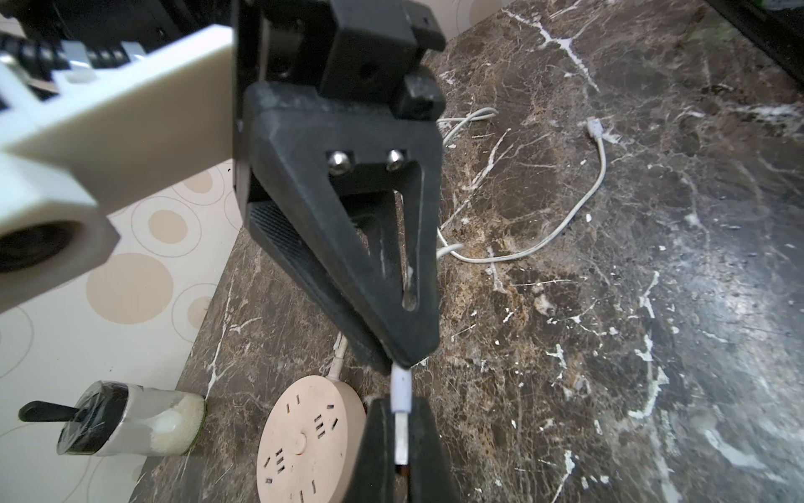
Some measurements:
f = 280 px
Q: Measured only along the gripper's pointing direction, how far away from the fingertips is the small jar? Reply in plain English.
A: Approximately 13.1cm.
Q: Does pointing the jaws straight at the small jar require an upward or a downward shift in the gripper camera image? Reply in plain English.
A: The gripper should go down.
Q: How far to the left or right of where the gripper is pointing is the small jar? Reply in plain English.
A: 28.4cm left, roughly.
